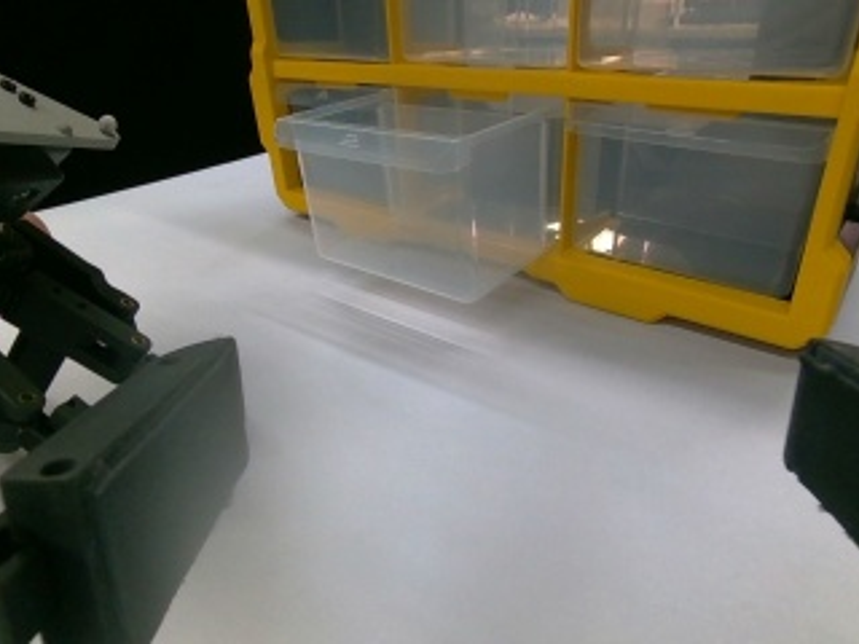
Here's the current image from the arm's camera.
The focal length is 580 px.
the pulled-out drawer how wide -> 5.2in.
